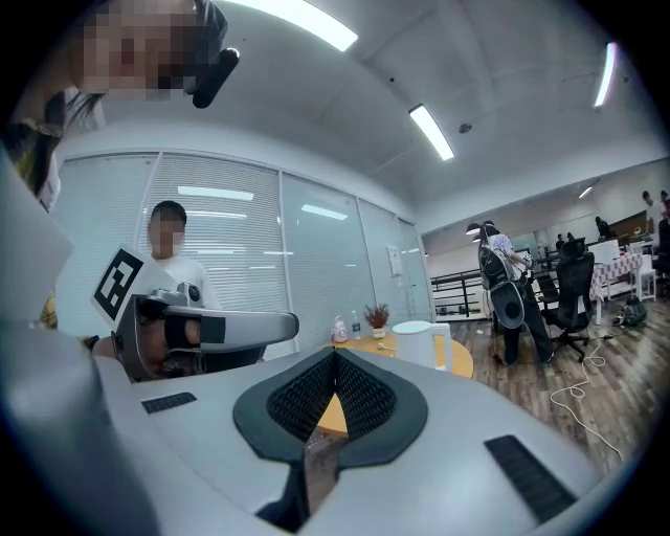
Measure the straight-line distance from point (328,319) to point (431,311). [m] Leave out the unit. 2.76
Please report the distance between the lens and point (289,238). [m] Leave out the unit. 1.30
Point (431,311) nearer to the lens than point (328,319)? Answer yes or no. no
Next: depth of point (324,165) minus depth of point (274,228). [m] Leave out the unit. 0.55
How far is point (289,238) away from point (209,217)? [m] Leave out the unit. 0.64
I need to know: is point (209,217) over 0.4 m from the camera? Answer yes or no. yes
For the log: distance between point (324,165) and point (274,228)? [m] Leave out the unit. 1.18
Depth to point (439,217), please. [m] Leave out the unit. 3.05
